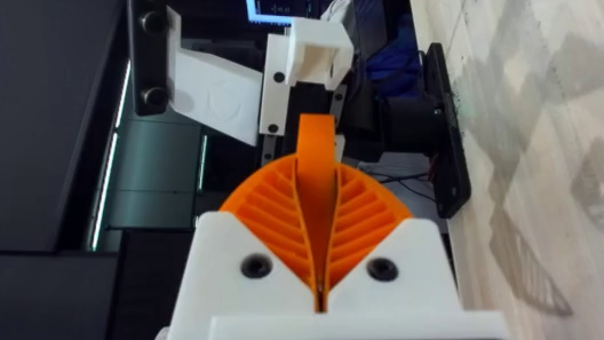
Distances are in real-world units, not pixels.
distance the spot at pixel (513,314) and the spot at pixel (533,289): Just about 1.5 inches.
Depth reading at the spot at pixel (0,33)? Somewhere near 102.5 inches.
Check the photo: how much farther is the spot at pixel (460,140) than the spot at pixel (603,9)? It's 7.6 inches deeper.
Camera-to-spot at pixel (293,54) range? Estimated at 9.7 inches.
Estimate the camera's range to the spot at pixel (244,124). The depth is 13.1 inches.
